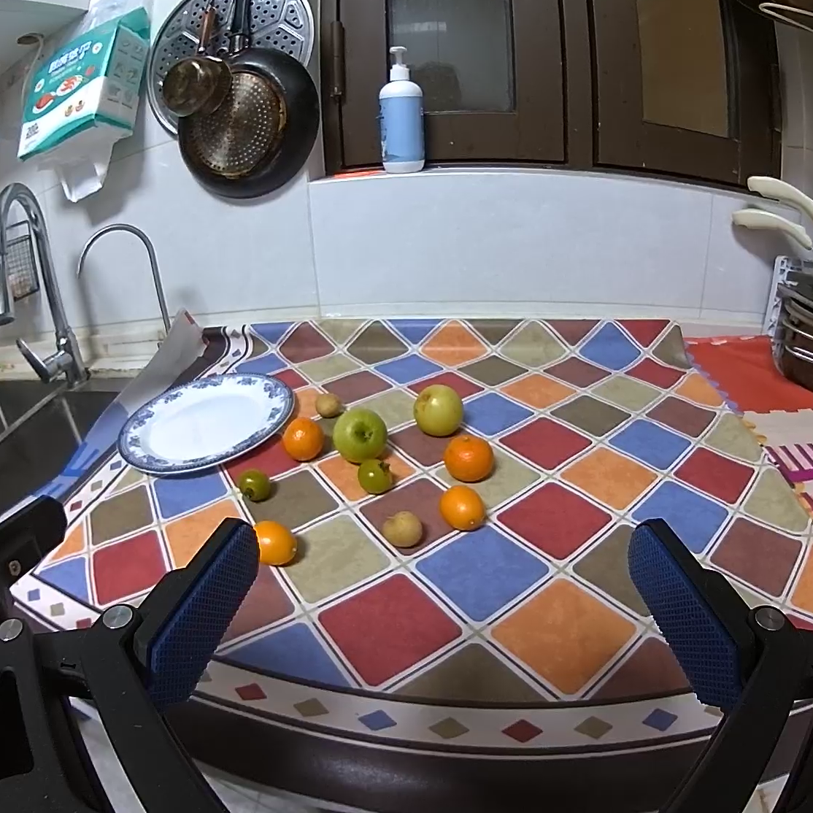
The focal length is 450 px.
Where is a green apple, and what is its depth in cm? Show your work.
Position in the image: (357, 436)
Edge pixels: (333, 442), (385, 426)
Span in the image = sqrt((385 - 333)^2 + (442 - 426)^2) = 54 px
Physical span: about 4.8 cm
Distance = focal length * physical span / span in the image = 450 * 4.8 / 54 = 40.0 cm
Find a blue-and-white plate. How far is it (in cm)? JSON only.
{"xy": [203, 423], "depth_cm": 46.7}
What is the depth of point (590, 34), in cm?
49.8
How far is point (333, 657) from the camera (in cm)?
22.7
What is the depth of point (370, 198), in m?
0.576
